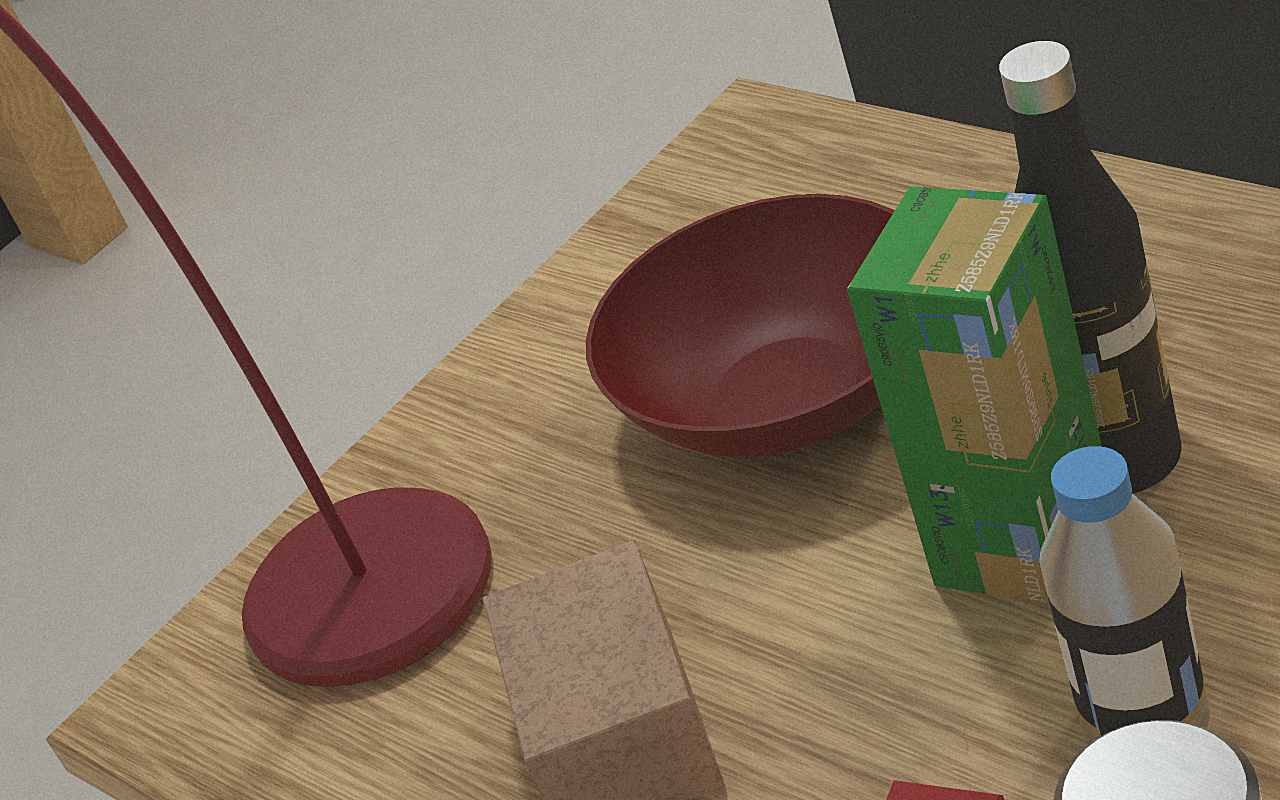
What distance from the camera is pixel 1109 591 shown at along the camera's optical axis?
946 millimetres

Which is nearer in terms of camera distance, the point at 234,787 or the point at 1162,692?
the point at 1162,692

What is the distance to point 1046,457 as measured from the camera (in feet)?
3.46

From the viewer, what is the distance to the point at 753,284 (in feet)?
4.28

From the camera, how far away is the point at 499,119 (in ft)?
9.41

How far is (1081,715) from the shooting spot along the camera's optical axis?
3.329 feet

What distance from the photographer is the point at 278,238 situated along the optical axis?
2809 millimetres

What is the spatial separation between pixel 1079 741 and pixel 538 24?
6.905 ft

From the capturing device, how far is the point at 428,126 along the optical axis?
2904mm

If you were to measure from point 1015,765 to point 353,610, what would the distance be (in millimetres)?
356

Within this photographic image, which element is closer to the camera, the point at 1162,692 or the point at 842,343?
the point at 1162,692

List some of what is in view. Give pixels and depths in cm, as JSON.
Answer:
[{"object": "bottle", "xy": [1095, 262], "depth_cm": 104.8}]

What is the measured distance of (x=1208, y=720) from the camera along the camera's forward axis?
40.09 inches

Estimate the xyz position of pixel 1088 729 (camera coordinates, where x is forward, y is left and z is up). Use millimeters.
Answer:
(1016, -191, -141)

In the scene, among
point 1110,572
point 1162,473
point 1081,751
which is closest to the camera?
point 1081,751

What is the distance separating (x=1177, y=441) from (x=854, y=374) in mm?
187

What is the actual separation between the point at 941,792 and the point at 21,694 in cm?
151.1

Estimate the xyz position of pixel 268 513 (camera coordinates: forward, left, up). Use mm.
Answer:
(2420, 377, -115)
